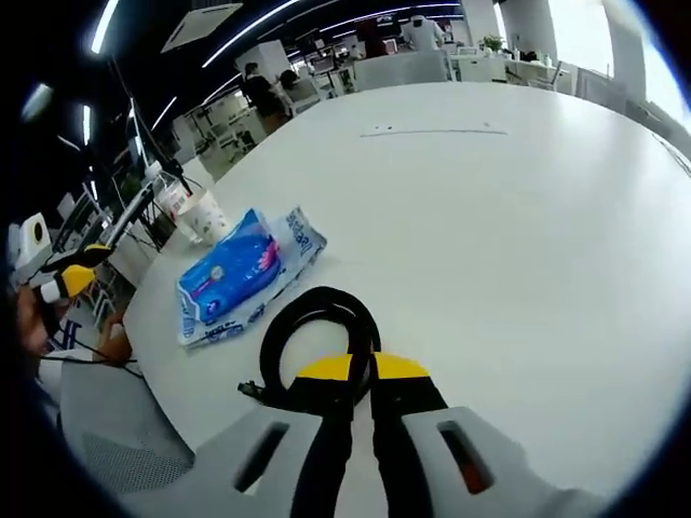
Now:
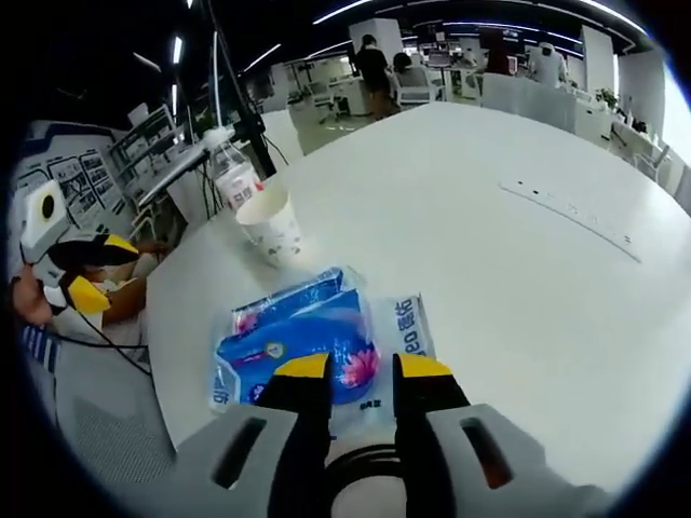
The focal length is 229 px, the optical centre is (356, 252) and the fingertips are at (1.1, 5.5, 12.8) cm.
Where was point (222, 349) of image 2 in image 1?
[183, 281]
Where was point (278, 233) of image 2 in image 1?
[206, 212]
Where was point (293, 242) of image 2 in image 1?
[218, 218]
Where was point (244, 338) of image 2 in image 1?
[195, 270]
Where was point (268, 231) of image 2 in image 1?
[199, 211]
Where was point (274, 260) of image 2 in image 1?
[209, 238]
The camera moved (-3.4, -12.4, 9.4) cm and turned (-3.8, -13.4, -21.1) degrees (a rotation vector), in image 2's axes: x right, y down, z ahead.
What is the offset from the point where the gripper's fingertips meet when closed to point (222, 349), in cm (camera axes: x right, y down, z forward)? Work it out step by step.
Match in image 1: (183, 281)
Lens distortion: too large to triangulate
Depth ~ 15.0 cm
Right of the camera ~ -10.8 cm
Down from the camera ~ 7.8 cm
From the fingertips = (right, down, depth) - fingertips = (-10.8, 7.8, 15.0) - (1.1, 5.5, 12.8) = (-11.9, 2.3, 2.2) cm
Between the fingers? no
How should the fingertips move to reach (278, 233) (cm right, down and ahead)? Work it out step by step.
Match in image 1: (206, 212)
Lens distortion: too large to triangulate
Depth ~ 22.6 cm
Right of the camera ~ -8.1 cm
Down from the camera ~ -2.0 cm
From the fingertips = (right, down, depth) - fingertips = (-8.1, -2.0, 22.6) - (1.1, 5.5, 12.8) = (-9.2, -7.5, 9.8) cm
Between the fingers? no
